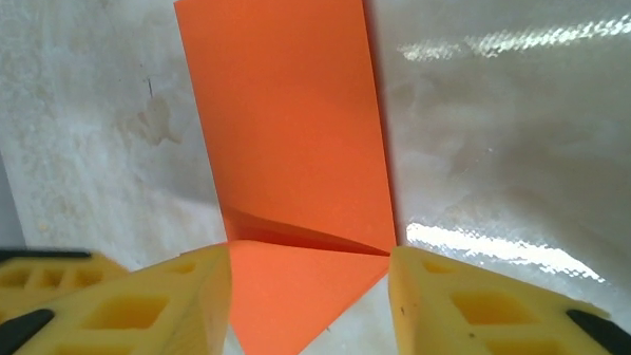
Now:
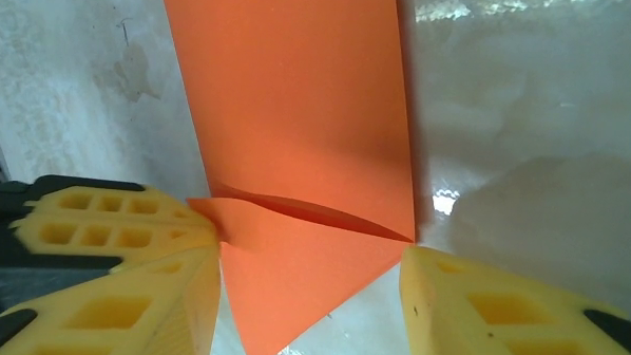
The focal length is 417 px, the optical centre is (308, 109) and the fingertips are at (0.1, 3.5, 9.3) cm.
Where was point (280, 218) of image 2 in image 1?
[286, 245]
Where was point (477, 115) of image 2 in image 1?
[434, 160]
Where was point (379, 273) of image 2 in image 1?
[370, 285]
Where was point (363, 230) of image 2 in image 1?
[354, 251]
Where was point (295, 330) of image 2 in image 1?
[299, 345]
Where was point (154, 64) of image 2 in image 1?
[176, 114]
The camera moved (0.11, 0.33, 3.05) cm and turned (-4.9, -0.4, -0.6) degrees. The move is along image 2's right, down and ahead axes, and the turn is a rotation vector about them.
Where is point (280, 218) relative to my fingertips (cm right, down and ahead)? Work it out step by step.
In image 1: (286, 245)
Lens distortion: small
Without the rotation = (286, 245) rotated by (4.9, 0.4, 0.6) degrees = (288, 206)
Disparity in y = 206 - 218 = -12 px
Pixels from centre = 206 - 109 = 97 px
Depth = (focal length · move down - pixels from centre · move ahead) / disparity = (417 · 0.33 - 97 · 3.05) / (-12) = (137.61 - 295.85) / (-12) = -158.24 / (-12) = 13.2 cm
Right of the camera = (x - centre x) · depth / focal length = (280 - 308) · 13.2 / 417 = -0.9 cm
Down from the camera = (y - centre y) · depth / focal length = (218 - 109) · 13.2 / 417 = 3.5 cm
From the fingertips = (right, down, depth) - fingertips = (-0.9, 3.5, 13.2) - (0.1, 3.5, 9.3) = (-1.0, 0.0, 3.9) cm
If I closed now, would that point be between the fingertips? no
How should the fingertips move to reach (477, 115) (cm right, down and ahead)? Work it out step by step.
In image 1: (434, 160)
Lens distortion: small
Without the rotation = (434, 160) rotated by (4.9, 0.4, 0.6) degrees = (436, 125)
Disparity in x = 436 - 477 = -41 px
Pixels from centre = 436 - 308 = 128 px
Depth = (focal length · move right - pixels from centre · move ahead) / disparity = (417 · 0.11 - 128 · 3.05) / (-41) = (45.87 - 390.4) / (-41) = -344.53 / (-41) = 8.4 cm
Right of the camera = (x - centre x) · depth / focal length = (477 - 308) · 8.4 / 417 = 3.4 cm
Down from the camera = (y - centre y) · depth / focal length = (115 - 109) · 8.4 / 417 = 0.1 cm
From the fingertips = (right, down, depth) - fingertips = (3.4, 0.1, 8.4) - (0.1, 3.5, 9.3) = (3.3, -3.4, -0.9) cm
If I closed now, would that point be between the fingertips? no
